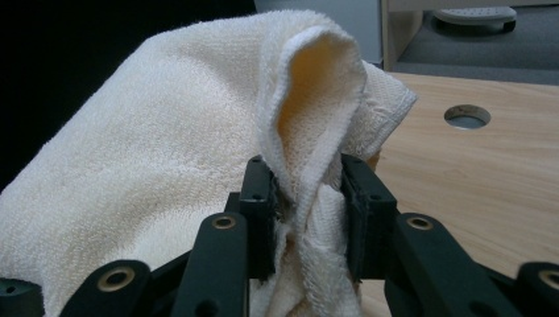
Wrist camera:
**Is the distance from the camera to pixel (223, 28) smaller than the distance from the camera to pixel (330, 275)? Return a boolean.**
False

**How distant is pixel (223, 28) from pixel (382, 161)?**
275 mm

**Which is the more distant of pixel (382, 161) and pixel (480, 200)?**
Pixel (382, 161)

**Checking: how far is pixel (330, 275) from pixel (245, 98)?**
67 mm

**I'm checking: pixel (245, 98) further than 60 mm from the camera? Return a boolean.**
True

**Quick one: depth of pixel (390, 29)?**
1393 mm

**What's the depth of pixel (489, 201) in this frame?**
271 mm

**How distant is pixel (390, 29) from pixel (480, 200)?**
1350 mm

